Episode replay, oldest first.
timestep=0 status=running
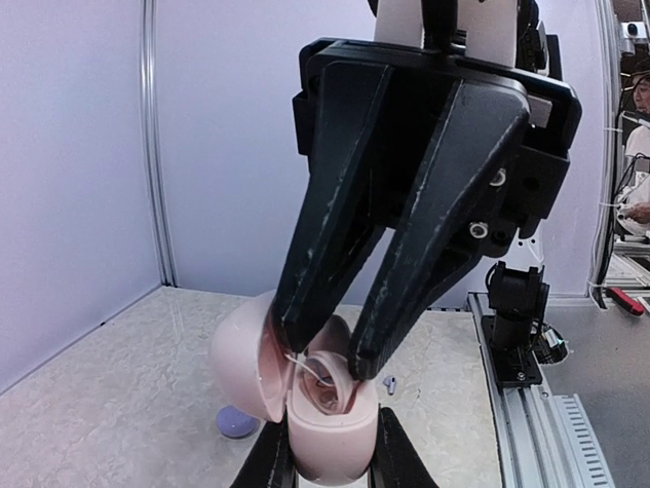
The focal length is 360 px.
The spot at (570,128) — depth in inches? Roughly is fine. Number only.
4
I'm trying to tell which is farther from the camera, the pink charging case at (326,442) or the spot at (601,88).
spot at (601,88)
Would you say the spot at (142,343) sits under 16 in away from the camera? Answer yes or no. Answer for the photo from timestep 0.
no
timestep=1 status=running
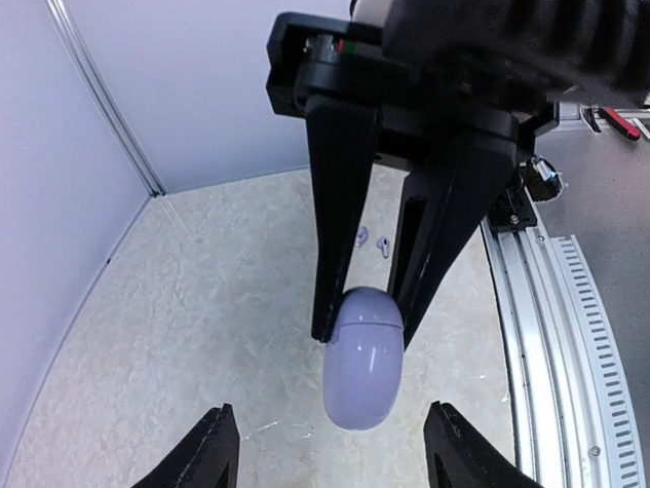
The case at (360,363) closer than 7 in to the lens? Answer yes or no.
yes
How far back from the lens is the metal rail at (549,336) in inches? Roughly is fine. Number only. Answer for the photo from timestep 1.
13
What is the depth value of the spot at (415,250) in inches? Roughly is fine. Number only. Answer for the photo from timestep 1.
5
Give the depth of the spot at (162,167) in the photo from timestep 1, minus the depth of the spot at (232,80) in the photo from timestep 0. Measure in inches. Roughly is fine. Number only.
5
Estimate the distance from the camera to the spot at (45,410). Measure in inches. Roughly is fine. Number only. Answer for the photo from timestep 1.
17
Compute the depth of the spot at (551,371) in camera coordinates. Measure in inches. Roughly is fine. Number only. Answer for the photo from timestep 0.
17
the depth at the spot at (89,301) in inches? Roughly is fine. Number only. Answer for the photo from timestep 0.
25
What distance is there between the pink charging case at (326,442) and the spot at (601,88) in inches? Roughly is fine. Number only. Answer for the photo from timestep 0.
32
